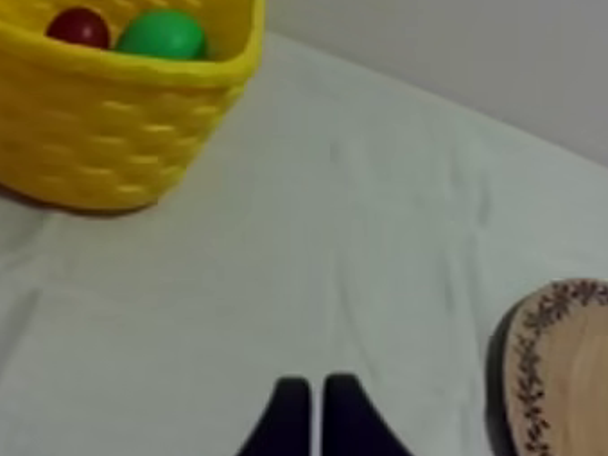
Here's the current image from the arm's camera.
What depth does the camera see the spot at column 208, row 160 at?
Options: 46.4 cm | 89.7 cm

46.4 cm

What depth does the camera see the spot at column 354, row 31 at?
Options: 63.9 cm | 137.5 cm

63.9 cm

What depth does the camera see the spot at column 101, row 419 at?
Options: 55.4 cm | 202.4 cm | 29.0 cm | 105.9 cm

29.0 cm

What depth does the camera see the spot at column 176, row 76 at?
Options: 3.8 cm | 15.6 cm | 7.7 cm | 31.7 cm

31.7 cm

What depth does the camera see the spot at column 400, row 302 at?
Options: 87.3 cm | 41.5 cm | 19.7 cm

41.5 cm

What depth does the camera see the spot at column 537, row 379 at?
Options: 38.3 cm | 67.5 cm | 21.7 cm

38.3 cm

